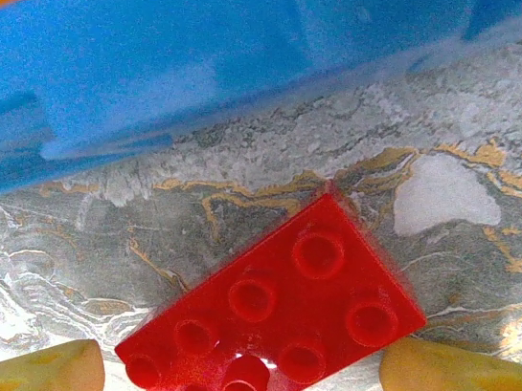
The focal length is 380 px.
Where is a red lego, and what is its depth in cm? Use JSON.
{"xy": [275, 344], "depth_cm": 7.9}
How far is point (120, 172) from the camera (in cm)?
10.0
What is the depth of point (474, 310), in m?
0.085
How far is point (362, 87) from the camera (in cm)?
8.0
